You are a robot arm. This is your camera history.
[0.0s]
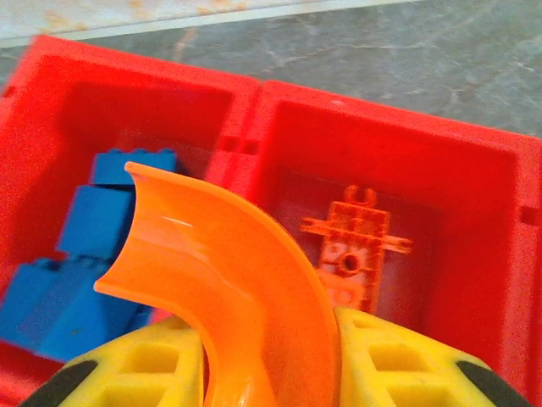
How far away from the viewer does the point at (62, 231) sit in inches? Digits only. 7.8
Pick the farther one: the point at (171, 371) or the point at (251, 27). point at (251, 27)
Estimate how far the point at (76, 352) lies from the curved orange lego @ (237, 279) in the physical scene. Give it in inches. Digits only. 4.6
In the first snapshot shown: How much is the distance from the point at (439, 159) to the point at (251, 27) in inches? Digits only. 7.3
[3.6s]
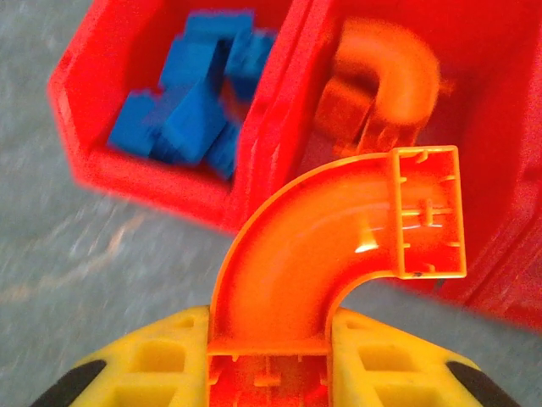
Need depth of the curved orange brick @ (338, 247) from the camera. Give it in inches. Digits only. 3.3
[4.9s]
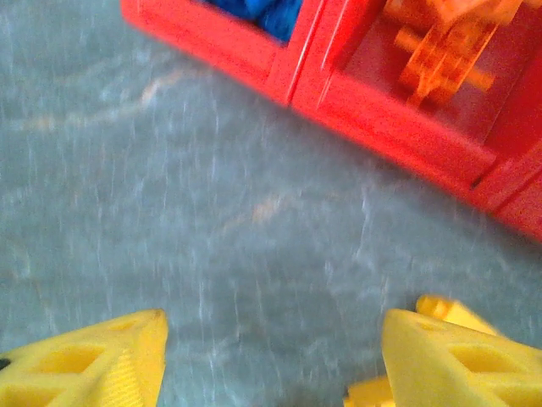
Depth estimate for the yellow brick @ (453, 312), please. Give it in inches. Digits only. 6.3
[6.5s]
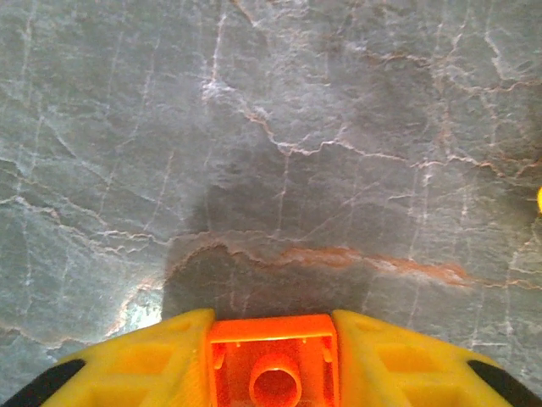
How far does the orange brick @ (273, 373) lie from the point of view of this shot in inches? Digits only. 3.5
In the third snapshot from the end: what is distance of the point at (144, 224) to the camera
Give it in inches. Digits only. 9.1
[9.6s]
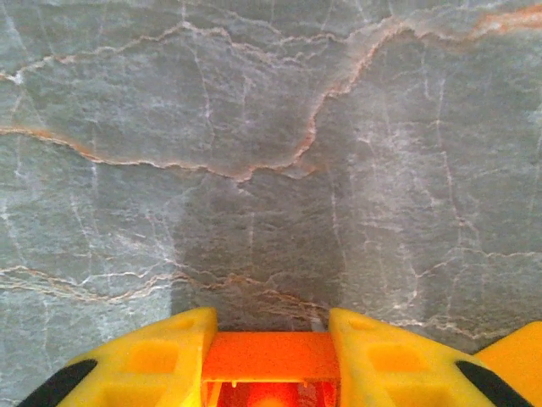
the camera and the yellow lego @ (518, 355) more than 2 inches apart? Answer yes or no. Yes.
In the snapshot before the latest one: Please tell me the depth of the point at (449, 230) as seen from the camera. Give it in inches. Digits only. 3.6
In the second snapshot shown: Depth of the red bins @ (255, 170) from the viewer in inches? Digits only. 6.5
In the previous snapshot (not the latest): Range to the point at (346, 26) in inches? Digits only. 3.4
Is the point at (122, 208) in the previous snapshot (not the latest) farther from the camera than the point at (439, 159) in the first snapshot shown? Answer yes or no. No.
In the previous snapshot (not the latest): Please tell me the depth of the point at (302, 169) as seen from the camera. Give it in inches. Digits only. 3.6
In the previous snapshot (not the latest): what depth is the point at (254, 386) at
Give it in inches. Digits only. 3.4
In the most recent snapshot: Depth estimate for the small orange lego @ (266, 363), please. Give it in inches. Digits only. 3.0
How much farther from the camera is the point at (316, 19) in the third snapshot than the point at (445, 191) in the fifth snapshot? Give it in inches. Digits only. 2.5
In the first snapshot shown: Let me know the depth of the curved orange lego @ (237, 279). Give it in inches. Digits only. 3.2
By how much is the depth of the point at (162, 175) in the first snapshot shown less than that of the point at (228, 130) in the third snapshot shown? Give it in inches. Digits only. 5.5
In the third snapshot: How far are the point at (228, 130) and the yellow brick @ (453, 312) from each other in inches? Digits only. 6.4
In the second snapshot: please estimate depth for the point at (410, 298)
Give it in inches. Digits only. 8.0
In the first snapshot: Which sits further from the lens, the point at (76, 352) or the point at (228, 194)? point at (76, 352)
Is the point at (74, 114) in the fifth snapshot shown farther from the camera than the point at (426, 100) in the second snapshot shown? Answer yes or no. No.
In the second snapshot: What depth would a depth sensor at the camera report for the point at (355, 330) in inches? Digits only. 3.0
